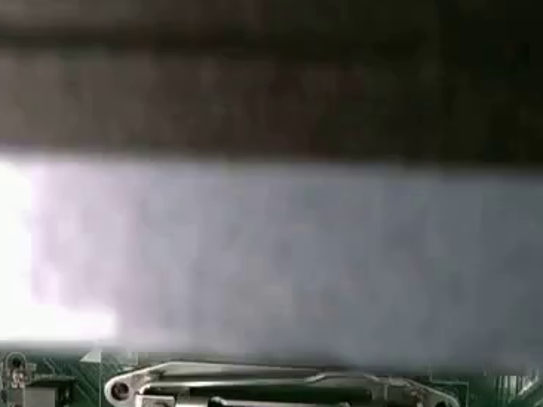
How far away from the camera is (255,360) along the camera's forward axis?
168 millimetres

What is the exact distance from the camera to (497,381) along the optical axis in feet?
0.541

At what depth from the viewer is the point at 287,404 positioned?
164mm

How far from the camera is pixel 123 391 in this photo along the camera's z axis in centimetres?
17.3

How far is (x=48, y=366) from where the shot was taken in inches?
6.86

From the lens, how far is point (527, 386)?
0.540ft
